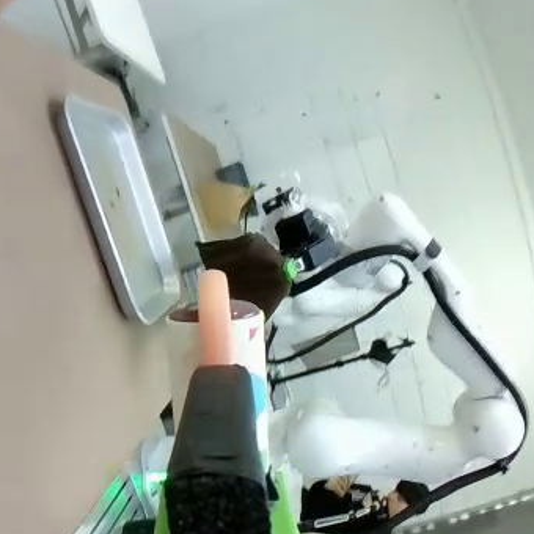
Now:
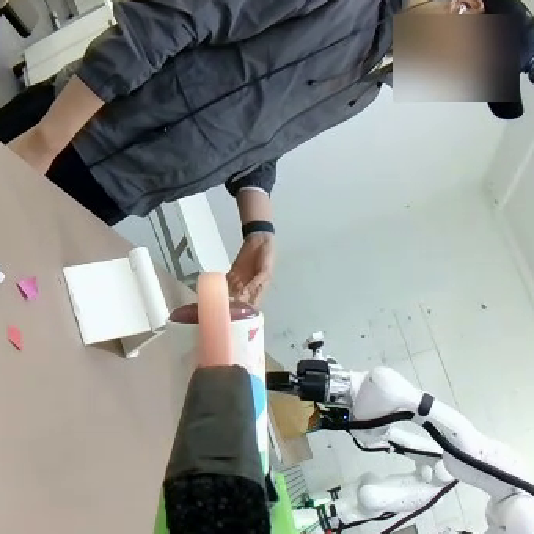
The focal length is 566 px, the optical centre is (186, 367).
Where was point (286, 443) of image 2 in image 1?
[213, 230]
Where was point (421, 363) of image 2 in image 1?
[366, 149]
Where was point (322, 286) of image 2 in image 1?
[262, 60]
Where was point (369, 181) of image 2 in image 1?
out of view
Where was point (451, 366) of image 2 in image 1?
[399, 156]
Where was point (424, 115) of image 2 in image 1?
out of view
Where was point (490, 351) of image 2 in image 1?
[442, 145]
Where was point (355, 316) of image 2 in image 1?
[297, 94]
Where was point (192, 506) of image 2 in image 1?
on the gripper
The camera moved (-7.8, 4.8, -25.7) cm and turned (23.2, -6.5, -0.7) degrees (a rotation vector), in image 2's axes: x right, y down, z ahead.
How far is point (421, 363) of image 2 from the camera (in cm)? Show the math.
Same point in image 1: (366, 149)
Lens distortion: too large to triangulate
Estimated depth ~ 401.3 cm
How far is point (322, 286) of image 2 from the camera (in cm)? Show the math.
Same point in image 1: (262, 60)
Lens distortion: too large to triangulate
Estimated depth ~ 439.3 cm
